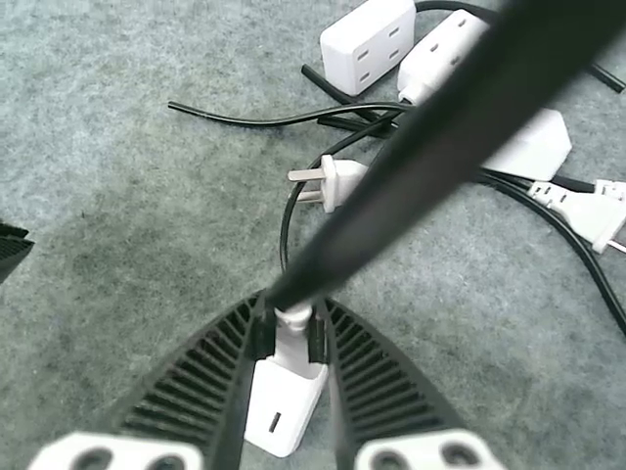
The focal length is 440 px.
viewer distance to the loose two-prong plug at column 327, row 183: 19 centimetres
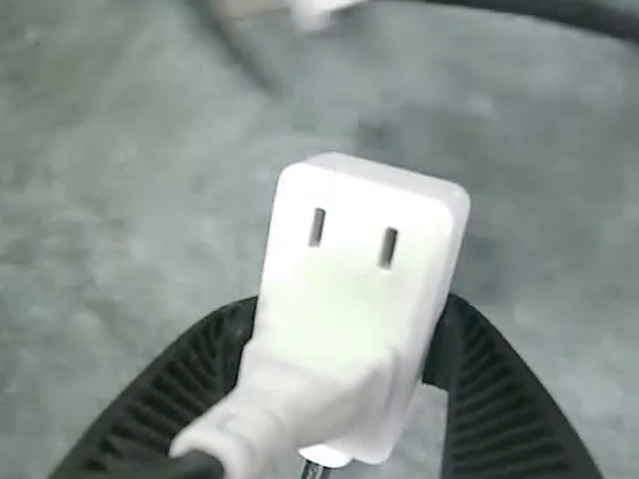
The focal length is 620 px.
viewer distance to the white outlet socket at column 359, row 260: 11 centimetres
